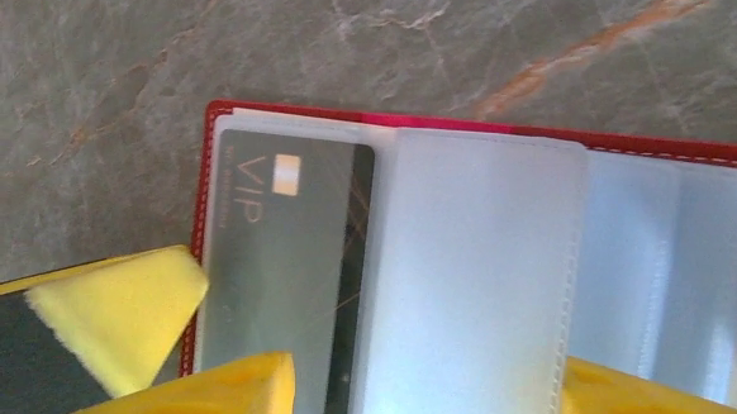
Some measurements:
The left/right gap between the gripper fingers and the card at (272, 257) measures thirty-nine millimetres left.
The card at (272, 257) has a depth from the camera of one hundred thirty-eight millimetres.
